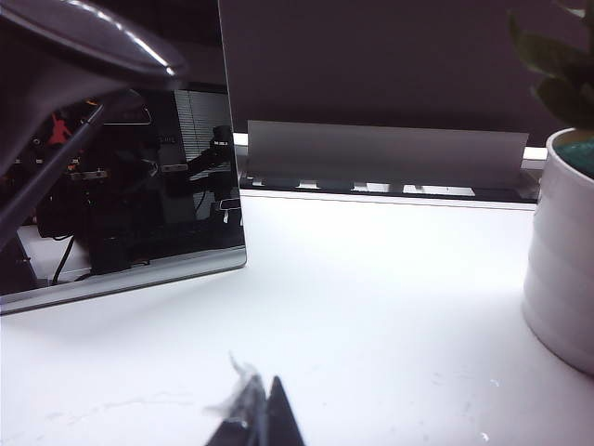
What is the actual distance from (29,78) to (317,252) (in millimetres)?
315

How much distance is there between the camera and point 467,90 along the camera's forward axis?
568 millimetres

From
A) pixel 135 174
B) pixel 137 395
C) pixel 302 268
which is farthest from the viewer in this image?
pixel 302 268

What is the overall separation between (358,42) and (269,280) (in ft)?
1.17

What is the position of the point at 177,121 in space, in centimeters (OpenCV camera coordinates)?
(-9.5, -7.7, 31.5)

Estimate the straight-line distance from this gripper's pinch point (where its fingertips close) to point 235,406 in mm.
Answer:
181

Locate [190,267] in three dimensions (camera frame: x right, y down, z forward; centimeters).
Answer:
(-9.8, 3.7, 36.3)

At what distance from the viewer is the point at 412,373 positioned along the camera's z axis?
0.28 meters

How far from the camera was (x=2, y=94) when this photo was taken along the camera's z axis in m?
0.11

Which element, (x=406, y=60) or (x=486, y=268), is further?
(x=406, y=60)

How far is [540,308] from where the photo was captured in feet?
0.98

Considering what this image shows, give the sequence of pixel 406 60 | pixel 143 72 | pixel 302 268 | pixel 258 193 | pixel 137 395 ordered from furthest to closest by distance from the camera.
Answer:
pixel 406 60
pixel 258 193
pixel 302 268
pixel 137 395
pixel 143 72

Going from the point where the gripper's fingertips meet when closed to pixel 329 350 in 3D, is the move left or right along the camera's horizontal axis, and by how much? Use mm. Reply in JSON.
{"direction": "right", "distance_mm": 26}

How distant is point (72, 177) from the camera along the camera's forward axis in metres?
0.30

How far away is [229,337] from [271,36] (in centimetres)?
41.0

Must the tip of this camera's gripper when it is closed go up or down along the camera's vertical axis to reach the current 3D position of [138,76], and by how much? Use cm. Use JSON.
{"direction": "up", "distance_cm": 7.3}

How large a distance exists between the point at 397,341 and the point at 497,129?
40.4 cm

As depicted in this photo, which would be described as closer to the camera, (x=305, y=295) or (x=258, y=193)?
(x=305, y=295)

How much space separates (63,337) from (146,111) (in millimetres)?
172

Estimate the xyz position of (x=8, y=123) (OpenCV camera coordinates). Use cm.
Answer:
(-8.0, -2.7, 11.4)

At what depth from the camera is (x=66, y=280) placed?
330 mm

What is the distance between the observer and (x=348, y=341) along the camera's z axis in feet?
1.00

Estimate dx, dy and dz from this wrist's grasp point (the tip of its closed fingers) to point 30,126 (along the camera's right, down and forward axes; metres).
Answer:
(-0.067, -0.065, 0.022)

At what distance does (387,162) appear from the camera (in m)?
0.59

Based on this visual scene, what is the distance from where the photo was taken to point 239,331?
0.31m

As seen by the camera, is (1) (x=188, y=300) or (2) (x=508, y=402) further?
(1) (x=188, y=300)

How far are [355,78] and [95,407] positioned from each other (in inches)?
19.06
